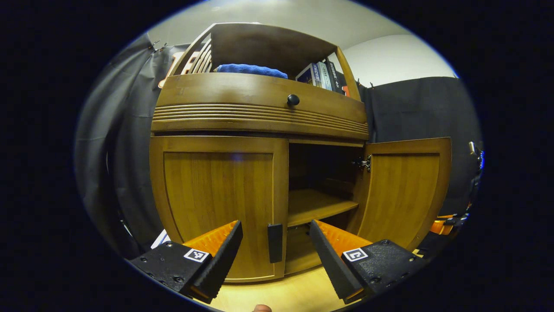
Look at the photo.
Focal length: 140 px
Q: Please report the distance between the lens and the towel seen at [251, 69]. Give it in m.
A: 0.265
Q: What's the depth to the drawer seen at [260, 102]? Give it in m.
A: 0.248
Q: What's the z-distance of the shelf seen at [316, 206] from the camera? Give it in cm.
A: 37.8
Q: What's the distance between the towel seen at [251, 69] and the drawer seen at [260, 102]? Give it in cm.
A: 12.2
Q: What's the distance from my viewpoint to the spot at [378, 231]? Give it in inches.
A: 10.5
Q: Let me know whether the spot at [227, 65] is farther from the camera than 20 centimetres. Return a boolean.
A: True
